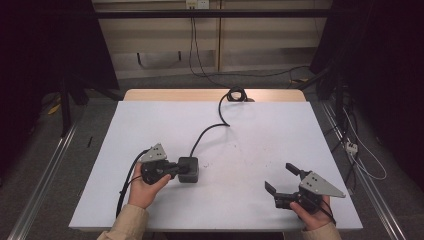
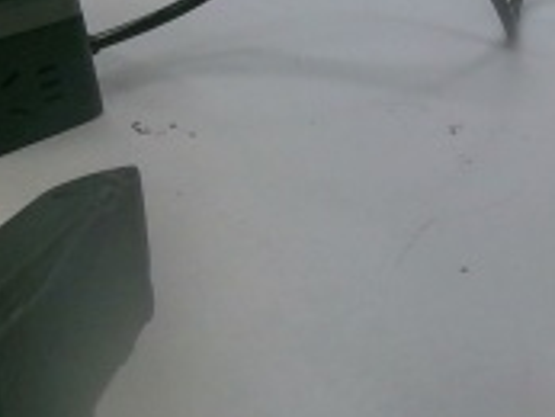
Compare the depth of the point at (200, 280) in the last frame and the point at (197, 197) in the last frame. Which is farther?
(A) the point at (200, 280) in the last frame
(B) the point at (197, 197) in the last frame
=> B
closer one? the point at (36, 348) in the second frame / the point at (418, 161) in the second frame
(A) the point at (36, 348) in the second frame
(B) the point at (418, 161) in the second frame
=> A
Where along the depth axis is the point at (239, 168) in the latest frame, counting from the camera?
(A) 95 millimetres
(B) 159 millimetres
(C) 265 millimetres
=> C
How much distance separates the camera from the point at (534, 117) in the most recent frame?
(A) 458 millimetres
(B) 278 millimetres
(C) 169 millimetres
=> B
